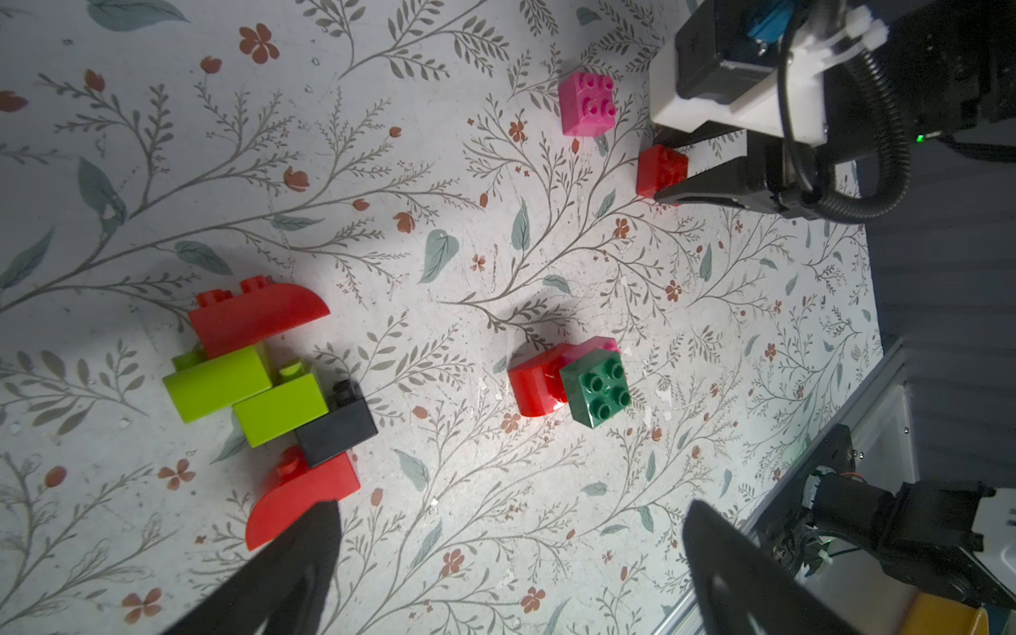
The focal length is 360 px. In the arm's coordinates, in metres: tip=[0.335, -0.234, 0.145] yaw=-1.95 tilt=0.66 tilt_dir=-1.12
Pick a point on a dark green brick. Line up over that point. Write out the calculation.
Dark green brick: at (594, 380)
Spot straight below the gripper: (407, 408)
Offset right in the image ≈ 0.091 m
Offset up in the image ≈ 0.017 m
Image right, in the arm's axes = (cos(yaw), sin(yaw)) = (cos(-1.95), sin(-1.95)) = (-0.370, -0.929)
Image up, in the arm's axes = (-sin(yaw), cos(yaw)) = (0.929, -0.370)
Move = offset right · image right + offset up · image up = 0.091 · (-0.370, -0.929) + 0.017 · (0.929, -0.370) = (-0.018, -0.091) m
New position = tip + move = (0.335, -0.234) + (-0.018, -0.091) = (0.317, -0.325) m
Length of the move = √((-0.018)² + (-0.091)²) = 0.093 m
Lined up to begin with (within 0.02 m)? 0.093 ≥ 0.02, so no
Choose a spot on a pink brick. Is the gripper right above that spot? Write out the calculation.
Pink brick: at (583, 91)
Spot straight below the gripper: (407, 408)
Offset right in the image ≈ 0.111 m
Offset up in the image ≈ 0.191 m
Image right, in the arm's axes = (cos(yaw), sin(yaw)) = (cos(-1.95), sin(-1.95)) = (-0.370, -0.929)
Image up, in the arm's axes = (-sin(yaw), cos(yaw)) = (0.929, -0.370)
Move = offset right · image right + offset up · image up = 0.111 · (-0.370, -0.929) + 0.191 · (0.929, -0.370) = (0.136, -0.174) m
New position = tip + move = (0.335, -0.234) + (0.136, -0.174) = (0.471, -0.408) m
Length of the move = √(0.136² + (-0.174)²) = 0.221 m
Lined up (within 0.02 m)? 0.221 ≥ 0.02, so no
